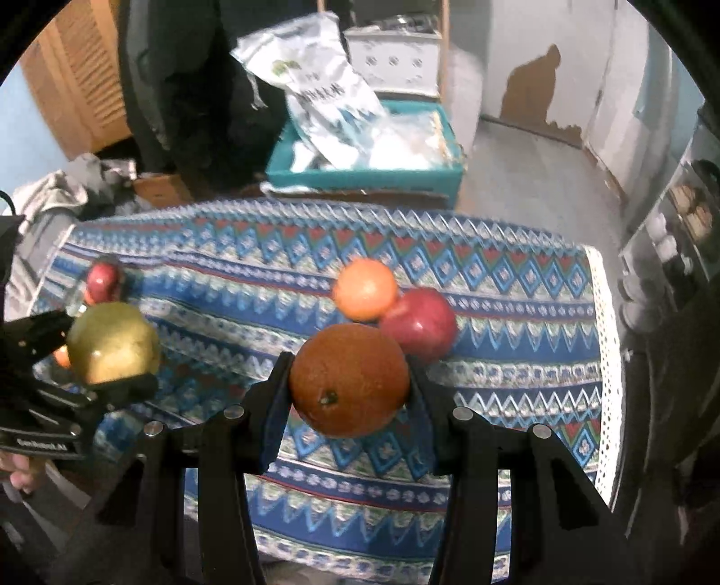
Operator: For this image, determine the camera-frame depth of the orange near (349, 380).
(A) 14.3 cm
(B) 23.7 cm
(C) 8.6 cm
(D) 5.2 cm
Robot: (C) 8.6 cm
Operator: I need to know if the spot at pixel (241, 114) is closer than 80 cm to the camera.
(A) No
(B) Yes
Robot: (B) Yes
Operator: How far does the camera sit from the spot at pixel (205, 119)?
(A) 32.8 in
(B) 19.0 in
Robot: (B) 19.0 in
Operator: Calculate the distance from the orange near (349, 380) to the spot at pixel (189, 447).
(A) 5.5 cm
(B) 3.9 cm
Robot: (A) 5.5 cm
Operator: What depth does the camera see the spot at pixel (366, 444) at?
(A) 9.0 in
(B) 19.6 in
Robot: (A) 9.0 in
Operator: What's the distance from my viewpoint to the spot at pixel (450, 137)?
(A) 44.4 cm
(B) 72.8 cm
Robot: (A) 44.4 cm
